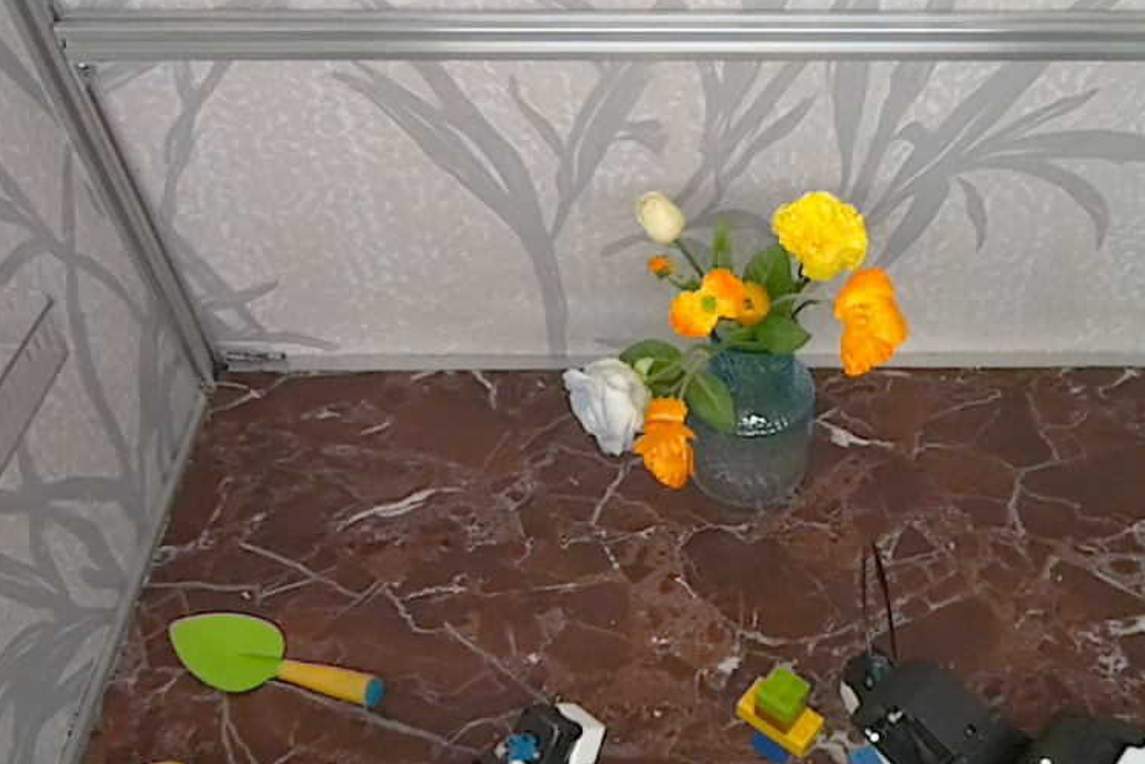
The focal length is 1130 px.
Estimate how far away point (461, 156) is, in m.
1.077
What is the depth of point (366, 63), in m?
1.002
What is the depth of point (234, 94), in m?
1.021
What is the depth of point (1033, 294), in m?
1.220
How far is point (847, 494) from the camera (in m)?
1.119
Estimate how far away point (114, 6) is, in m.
0.952
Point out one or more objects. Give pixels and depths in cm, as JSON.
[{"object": "aluminium frame crossbar", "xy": [71, 42], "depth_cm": 95.0}, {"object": "green toy shovel", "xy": [228, 652], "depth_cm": 100.4}]
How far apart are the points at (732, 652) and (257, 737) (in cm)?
41.2
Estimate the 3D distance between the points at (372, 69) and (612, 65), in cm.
21.2
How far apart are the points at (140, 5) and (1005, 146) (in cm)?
77.7
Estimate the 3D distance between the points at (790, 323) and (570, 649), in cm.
35.1
